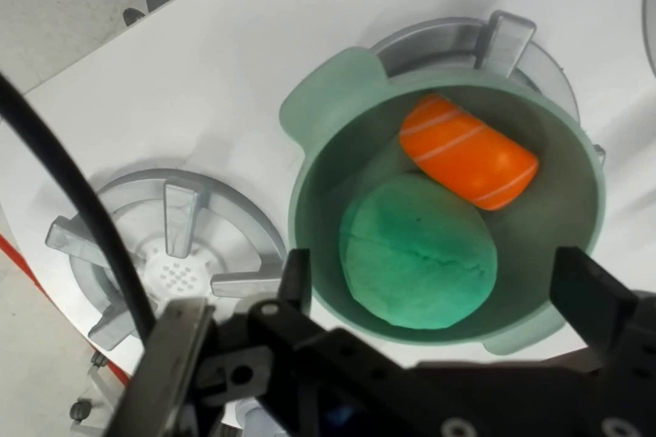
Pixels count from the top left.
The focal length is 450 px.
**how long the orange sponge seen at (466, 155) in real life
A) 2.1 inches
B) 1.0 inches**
A) 2.1 inches

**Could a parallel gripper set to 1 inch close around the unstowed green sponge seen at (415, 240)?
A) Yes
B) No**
B) No

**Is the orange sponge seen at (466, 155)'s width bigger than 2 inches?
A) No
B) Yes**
A) No

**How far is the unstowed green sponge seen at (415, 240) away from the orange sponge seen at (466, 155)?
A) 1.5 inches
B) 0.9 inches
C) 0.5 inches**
A) 1.5 inches

